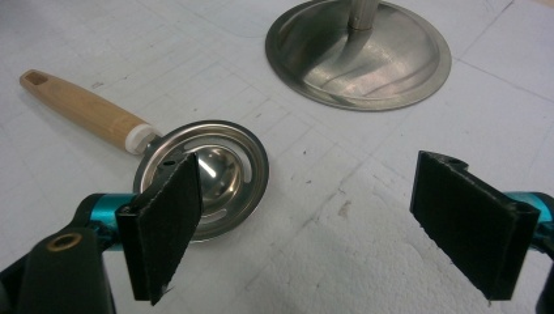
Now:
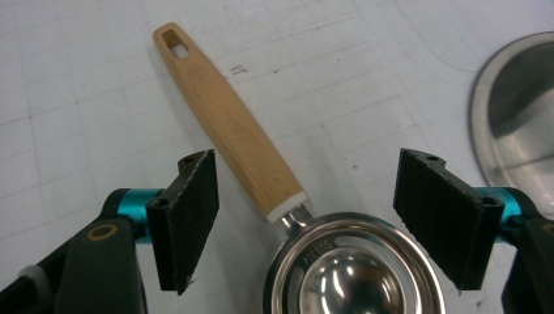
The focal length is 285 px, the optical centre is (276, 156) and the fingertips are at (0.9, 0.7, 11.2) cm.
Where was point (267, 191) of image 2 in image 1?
[119, 130]
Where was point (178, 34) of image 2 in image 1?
[39, 74]
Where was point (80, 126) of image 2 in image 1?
out of view
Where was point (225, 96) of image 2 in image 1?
[80, 92]
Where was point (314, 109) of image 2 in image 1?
[158, 88]
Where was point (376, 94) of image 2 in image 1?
[201, 66]
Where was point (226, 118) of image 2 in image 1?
[82, 102]
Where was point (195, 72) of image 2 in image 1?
[54, 87]
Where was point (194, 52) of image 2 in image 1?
[53, 78]
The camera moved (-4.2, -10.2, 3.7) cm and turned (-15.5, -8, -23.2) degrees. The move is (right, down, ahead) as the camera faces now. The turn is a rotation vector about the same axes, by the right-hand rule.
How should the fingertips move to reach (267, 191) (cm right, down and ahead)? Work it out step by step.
Same point in image 1: (119, 130)
Lens distortion: small
Corrected for the turn = (119, 130) rotated by (15.5, 8, 23.2) degrees = (194, -1)
Disparity in y = -1 − 191 = -192 px
Pixels from centre = -1 − 156 = -157 px
Depth = (focal length × move down − pixels from centre × move ahead) / disparity = (285 × (-10.2) − (-157) × 3.7) / (-192) = (-2907 − (-580.9)) / (-192) = -2326.1 / (-192) = 12.1 cm
Right of the camera = (x − centre x) × depth / focal length = (267 − 276) × 12.1 / 285 = -0.4 cm
Down from the camera = (y − centre y) × depth / focal length = (191 − 156) × 12.1 / 285 = 1.5 cm
From the fingertips = (right, down, depth) − fingertips = (-0.4, 1.5, 12.1) − (0.9, 0.7, 11.2) = (-1.3, 0.8, 0.9) cm
Is that point where the fingertips would close? maybe
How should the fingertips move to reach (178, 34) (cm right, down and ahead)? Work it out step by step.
Same point in image 1: (39, 74)
Lens distortion: small
Corrected for the turn = (39, 74) rotated by (15.5, 8, 23.2) degrees = (135, -94)
Disparity in y = -94 − 34 = -128 px
Pixels from centre = -94 − 156 = -250 px
Depth = (focal length × move down − pixels from centre × move ahead) / disparity = (285 × (-10.2) − (-250) × 3.7) / (-128) = (-2907 − (-925)) / (-128) = -1982 / (-128) = 15.5 cm
Right of the camera = (x − centre x) × depth / focal length = (178 − 276) × 15.5 / 285 = -5.3 cm
Down from the camera = (y − centre y) × depth / focal length = (34 − 156) × 15.5 / 285 = -6.6 cm
From the fingertips = (right, down, depth) − fingertips = (-5.3, -6.6, 15.5) − (0.9, 0.7, 11.2) = (-6.2, -7.3, 4.3) cm
Is that point where the fingertips would close? no
